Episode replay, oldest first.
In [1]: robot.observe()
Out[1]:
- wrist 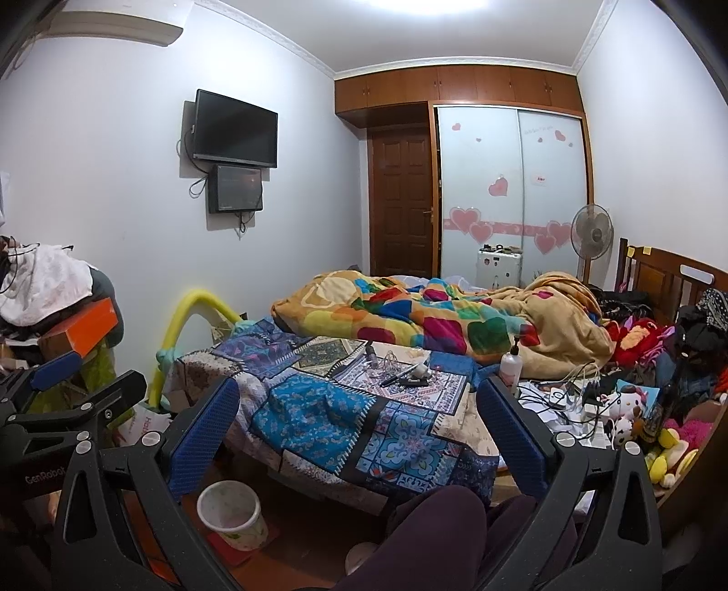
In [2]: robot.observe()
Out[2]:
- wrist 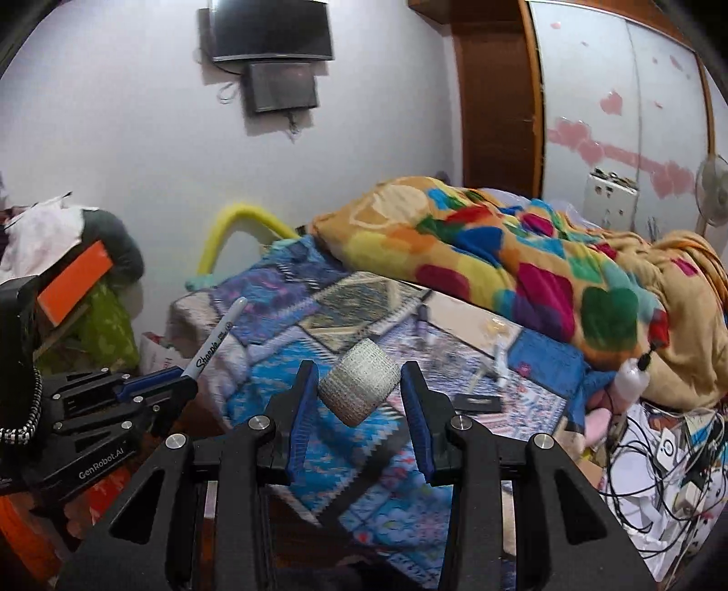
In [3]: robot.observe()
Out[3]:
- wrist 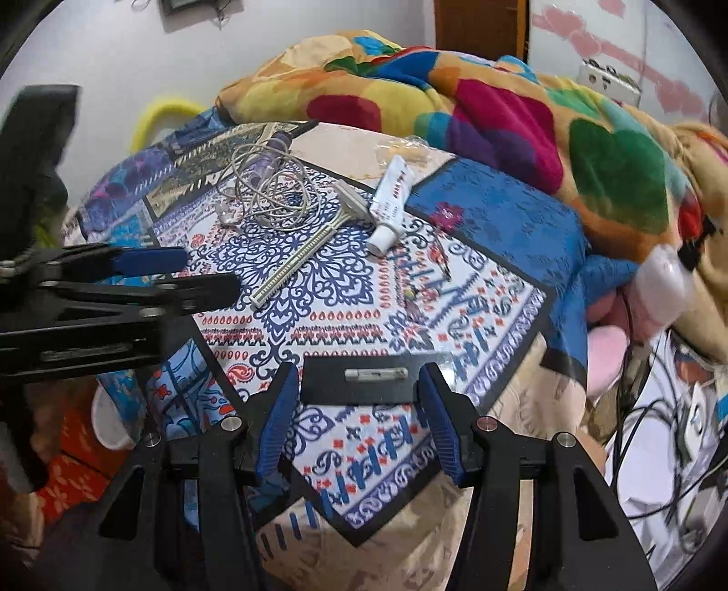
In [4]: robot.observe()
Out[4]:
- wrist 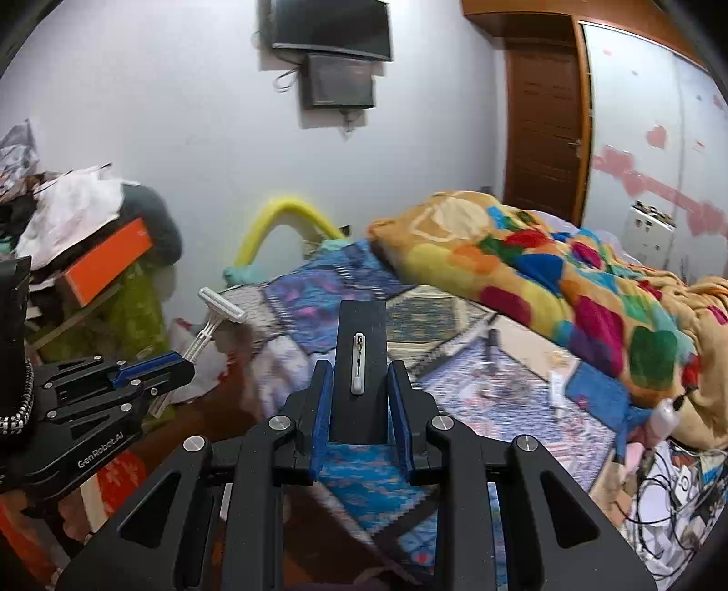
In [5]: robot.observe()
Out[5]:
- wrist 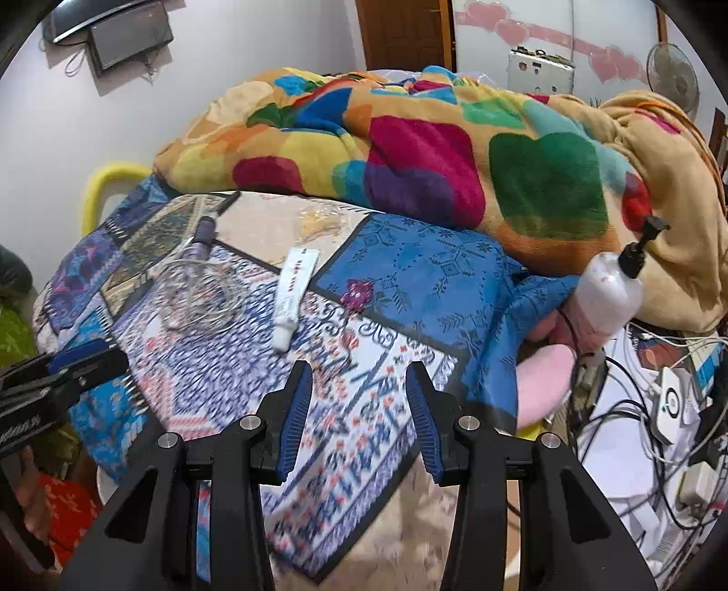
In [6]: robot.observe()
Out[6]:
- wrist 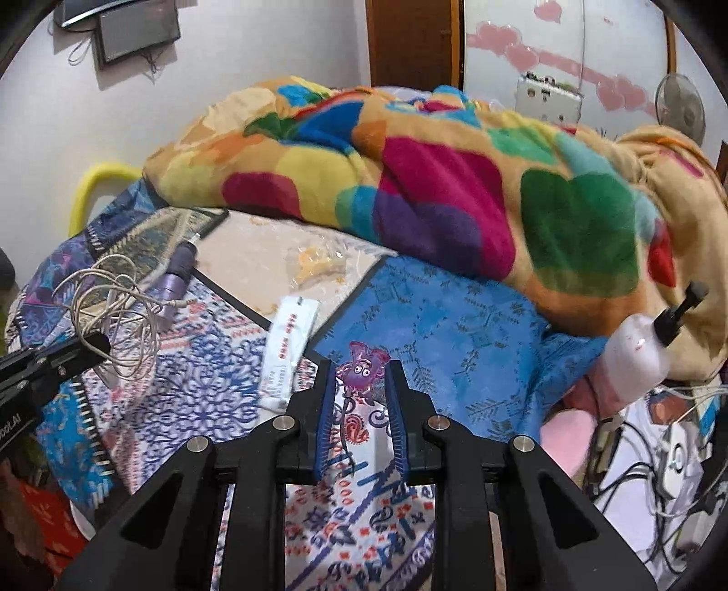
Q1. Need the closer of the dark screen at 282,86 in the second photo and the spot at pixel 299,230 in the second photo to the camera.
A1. the dark screen at 282,86 in the second photo

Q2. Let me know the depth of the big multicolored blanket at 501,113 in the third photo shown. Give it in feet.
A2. 0.8 feet

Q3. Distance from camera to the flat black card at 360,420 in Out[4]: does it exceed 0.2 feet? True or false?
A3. true

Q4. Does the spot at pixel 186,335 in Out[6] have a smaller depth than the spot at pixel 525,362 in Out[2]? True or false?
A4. true

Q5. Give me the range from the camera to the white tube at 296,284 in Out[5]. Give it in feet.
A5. 0.7 feet

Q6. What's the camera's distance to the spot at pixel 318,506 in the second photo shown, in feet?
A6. 1.1 feet

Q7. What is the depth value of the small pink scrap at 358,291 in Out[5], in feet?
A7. 0.7 feet

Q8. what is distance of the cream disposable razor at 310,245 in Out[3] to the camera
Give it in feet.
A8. 0.6 feet

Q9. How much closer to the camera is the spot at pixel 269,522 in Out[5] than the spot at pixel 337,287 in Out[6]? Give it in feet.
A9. 0.3 feet

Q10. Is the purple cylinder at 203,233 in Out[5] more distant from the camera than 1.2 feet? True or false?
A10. false

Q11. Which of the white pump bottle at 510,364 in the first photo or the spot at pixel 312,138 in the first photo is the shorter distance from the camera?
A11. the white pump bottle at 510,364 in the first photo

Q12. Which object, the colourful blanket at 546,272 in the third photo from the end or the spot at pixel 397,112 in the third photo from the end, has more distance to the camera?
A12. the spot at pixel 397,112 in the third photo from the end

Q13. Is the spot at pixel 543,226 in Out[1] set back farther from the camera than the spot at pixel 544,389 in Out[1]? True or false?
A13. true

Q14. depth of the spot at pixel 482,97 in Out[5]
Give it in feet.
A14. 1.0 feet

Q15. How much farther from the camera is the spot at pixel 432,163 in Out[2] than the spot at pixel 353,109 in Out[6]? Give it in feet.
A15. 6.6 feet

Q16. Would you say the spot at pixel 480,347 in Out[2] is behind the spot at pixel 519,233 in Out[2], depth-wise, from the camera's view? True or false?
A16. false

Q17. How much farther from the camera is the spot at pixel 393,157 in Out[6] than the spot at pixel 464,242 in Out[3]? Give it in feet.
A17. 0.3 feet

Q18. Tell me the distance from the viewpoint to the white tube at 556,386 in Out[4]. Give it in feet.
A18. 1.2 feet

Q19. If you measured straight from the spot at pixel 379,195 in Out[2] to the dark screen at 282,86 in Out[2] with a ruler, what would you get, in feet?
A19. 2.7 feet

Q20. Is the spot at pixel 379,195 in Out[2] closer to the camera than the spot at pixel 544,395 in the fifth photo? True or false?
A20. false

